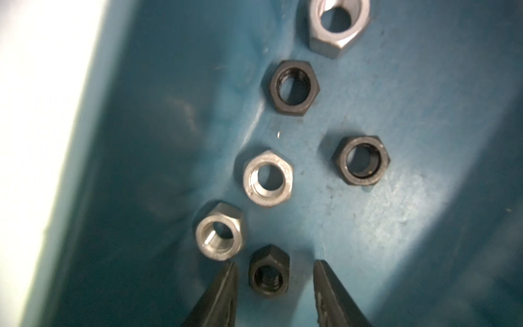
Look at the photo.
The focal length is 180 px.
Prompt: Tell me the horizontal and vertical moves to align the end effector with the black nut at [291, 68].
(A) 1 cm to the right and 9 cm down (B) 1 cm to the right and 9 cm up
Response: B

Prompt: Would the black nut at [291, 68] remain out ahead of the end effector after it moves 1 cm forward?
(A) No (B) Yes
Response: B

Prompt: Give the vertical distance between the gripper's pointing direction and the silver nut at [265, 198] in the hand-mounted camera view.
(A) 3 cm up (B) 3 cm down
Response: A

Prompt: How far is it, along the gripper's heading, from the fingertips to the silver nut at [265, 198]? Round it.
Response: 1 cm.

